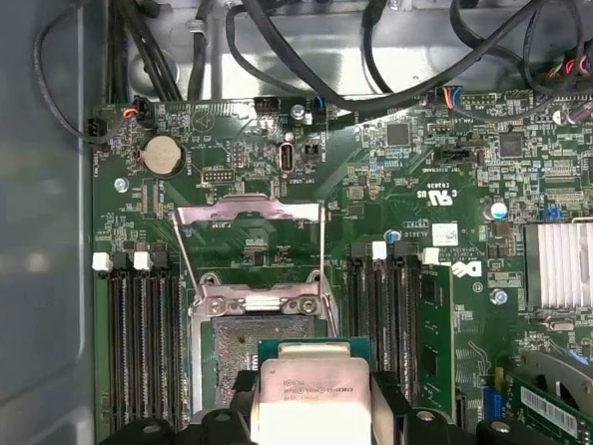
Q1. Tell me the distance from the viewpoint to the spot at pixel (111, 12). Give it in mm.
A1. 226 mm or so.

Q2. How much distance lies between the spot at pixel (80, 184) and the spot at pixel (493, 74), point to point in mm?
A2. roughly 230 mm

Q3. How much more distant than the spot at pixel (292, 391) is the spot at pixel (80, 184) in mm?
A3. About 56 mm.

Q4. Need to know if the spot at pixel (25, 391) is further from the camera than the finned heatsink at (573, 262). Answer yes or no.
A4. No

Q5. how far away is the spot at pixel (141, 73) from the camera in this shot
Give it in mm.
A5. The depth is 227 mm.

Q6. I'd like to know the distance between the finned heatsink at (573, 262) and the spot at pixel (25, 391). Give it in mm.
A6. Roughly 255 mm.

